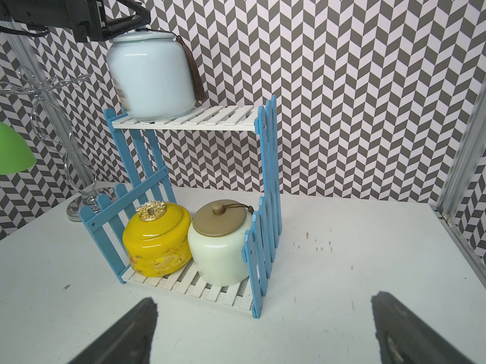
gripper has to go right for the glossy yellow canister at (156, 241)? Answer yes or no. no
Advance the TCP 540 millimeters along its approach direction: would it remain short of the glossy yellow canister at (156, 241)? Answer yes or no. no
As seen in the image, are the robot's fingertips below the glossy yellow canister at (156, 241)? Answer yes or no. yes
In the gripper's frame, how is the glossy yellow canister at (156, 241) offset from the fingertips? left: 171 millimeters, then down: 180 millimeters, then forward: 236 millimeters
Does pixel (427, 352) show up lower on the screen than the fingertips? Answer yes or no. yes
